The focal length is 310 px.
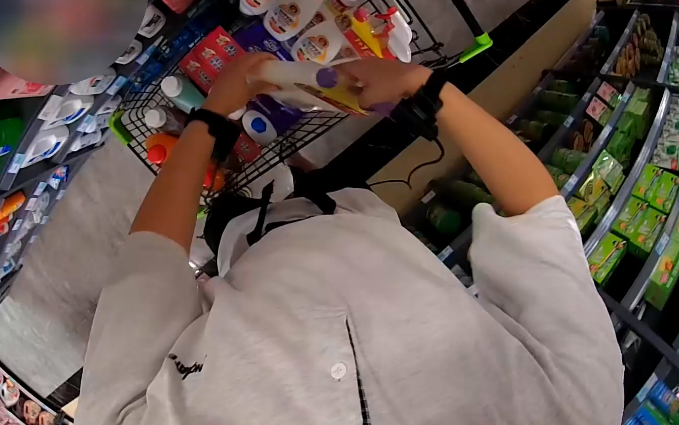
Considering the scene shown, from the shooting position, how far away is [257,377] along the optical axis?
18.1 cm

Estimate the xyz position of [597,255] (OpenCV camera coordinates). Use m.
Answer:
(0.927, 0.176, 0.825)

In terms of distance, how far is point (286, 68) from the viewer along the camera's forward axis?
1.435ft

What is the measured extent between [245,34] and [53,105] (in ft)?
1.878

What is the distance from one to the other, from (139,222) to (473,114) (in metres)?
0.440

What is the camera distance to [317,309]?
23.4cm

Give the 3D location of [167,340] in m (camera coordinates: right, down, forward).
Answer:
(-0.146, 0.115, 0.227)

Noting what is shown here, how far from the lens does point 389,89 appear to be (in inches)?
15.37

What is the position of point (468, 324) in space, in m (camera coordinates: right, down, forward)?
(0.102, 0.088, 0.219)

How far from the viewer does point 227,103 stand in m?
0.433

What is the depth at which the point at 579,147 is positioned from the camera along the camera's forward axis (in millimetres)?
1286

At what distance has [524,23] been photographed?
5.261ft

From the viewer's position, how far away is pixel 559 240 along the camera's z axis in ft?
0.828

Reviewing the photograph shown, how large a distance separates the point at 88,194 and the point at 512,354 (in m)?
1.825

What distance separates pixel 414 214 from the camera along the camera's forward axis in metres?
1.706

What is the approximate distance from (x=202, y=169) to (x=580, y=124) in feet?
6.050
